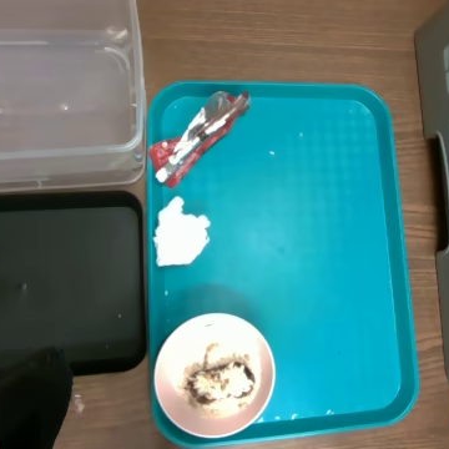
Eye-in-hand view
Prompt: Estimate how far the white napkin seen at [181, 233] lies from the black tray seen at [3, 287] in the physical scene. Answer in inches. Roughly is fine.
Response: 8 in.

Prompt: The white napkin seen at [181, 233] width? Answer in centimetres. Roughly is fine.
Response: 6 cm.

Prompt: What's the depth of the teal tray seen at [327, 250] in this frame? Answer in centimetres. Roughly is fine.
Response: 49 cm.

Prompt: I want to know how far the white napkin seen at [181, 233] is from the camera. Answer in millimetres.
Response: 441 mm.

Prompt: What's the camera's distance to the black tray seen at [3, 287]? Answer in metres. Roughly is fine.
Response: 0.43 m.

